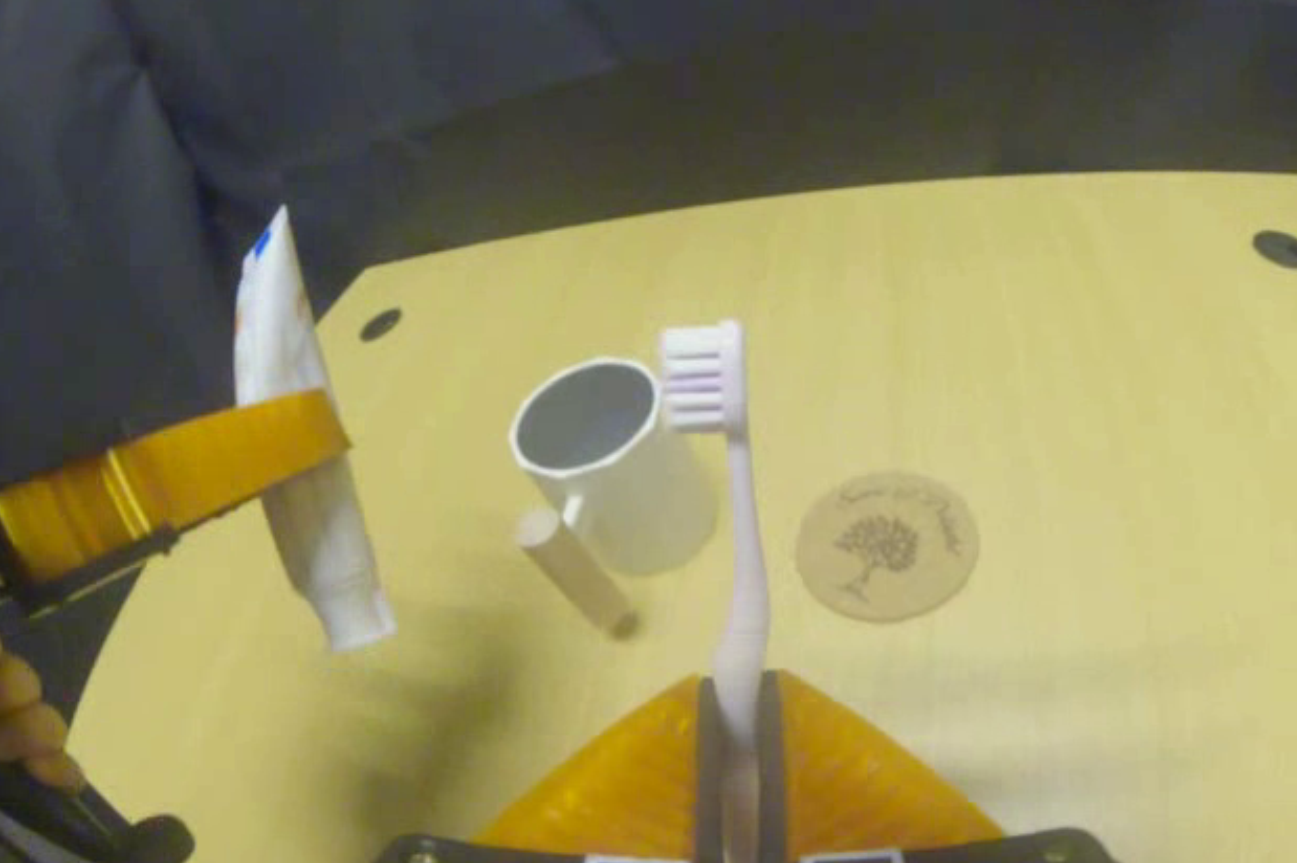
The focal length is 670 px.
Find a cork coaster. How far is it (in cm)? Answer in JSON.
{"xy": [887, 533], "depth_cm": 33.5}
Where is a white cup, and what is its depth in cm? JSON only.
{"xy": [625, 516], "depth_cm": 31.5}
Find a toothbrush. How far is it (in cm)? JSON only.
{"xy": [700, 348], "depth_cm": 14.4}
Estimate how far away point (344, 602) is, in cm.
18.2
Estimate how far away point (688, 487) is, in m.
0.34
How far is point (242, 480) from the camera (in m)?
0.15
